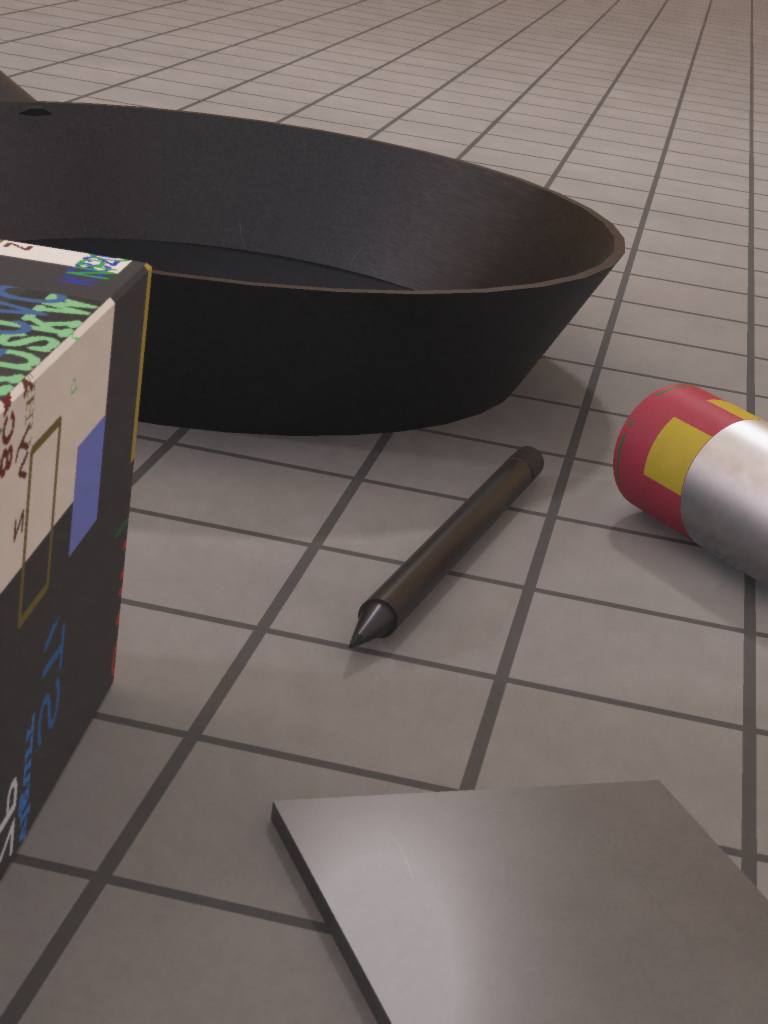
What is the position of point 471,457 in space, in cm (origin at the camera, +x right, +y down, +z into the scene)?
(2.3, -1.4, 47.9)

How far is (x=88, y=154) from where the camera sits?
0.634 meters

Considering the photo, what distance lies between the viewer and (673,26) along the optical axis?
5.835 ft

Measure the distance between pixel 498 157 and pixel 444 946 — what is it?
0.706 meters

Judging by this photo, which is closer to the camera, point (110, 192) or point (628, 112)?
point (110, 192)

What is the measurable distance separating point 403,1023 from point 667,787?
0.309ft

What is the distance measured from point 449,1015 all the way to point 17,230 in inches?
16.54

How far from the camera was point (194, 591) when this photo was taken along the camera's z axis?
1.230ft

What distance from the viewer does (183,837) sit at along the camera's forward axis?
0.287 m

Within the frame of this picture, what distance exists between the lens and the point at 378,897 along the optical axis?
27.2 centimetres

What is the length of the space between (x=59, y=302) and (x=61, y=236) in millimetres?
361

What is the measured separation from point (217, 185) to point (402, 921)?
42.2 centimetres

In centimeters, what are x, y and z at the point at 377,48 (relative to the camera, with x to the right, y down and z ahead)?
(-0.5, -32.3, 128.5)

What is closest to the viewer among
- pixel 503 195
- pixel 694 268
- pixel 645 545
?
pixel 645 545

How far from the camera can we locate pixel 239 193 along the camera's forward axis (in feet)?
2.124

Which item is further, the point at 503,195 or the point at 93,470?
the point at 503,195

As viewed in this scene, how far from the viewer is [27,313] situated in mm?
265

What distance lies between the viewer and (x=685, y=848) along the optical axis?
29.8 centimetres

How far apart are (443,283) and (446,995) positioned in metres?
0.392

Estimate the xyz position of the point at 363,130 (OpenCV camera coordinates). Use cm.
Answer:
(-1.1, -19.6, 94.6)

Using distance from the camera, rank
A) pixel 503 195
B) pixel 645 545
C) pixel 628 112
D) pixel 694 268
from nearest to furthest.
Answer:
pixel 645 545 < pixel 503 195 < pixel 694 268 < pixel 628 112

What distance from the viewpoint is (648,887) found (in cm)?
28.5
